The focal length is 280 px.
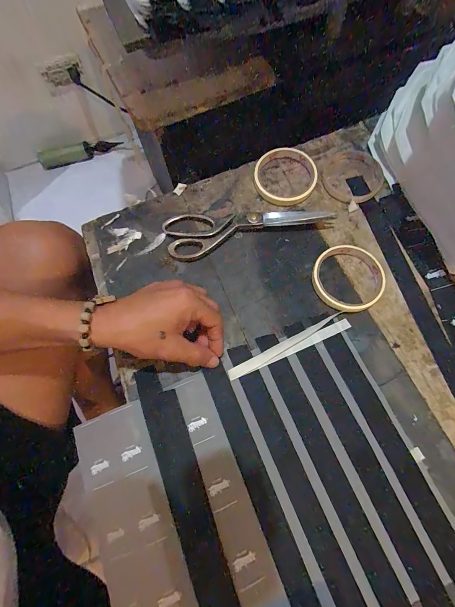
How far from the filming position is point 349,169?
0.413 m

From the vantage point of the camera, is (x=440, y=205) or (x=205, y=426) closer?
(x=205, y=426)

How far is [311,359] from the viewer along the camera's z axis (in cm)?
32.9

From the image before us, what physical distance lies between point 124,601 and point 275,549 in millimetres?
146

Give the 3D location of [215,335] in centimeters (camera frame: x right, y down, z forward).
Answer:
(-1.3, 3.5, 30.2)

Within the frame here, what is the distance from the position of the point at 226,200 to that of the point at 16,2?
0.732m

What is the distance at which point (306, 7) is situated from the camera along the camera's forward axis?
33.4cm

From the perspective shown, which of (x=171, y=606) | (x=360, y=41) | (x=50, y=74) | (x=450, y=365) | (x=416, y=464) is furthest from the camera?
(x=50, y=74)

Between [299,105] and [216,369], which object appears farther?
[299,105]

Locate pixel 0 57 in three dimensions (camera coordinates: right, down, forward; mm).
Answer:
(-610, -661, 751)

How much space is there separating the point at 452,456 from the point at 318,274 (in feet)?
0.781

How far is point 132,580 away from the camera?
0.847ft

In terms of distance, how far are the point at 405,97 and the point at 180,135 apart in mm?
343

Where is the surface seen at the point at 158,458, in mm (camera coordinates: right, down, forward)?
(-70, 159, 287)

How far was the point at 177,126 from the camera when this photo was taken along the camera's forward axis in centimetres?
46.0

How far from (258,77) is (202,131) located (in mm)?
119

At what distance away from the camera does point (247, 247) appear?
37.8 cm

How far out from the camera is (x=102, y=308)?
26.3cm

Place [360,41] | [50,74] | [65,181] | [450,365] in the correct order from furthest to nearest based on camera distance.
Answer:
[65,181] → [50,74] → [360,41] → [450,365]

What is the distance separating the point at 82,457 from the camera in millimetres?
292

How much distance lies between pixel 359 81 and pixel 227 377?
0.498 metres

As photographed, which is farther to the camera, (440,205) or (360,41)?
(360,41)

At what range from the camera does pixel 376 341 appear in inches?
13.08
